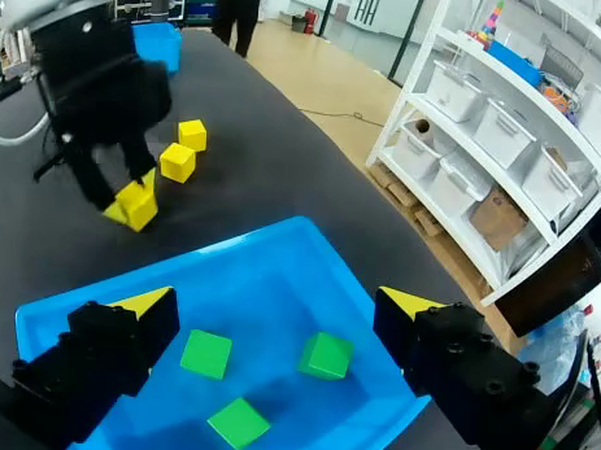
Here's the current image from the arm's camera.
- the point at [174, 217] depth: 26 cm.
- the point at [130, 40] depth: 12 cm.
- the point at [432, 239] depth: 121 cm.
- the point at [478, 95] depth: 89 cm.
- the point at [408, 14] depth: 210 cm.
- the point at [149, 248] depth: 23 cm.
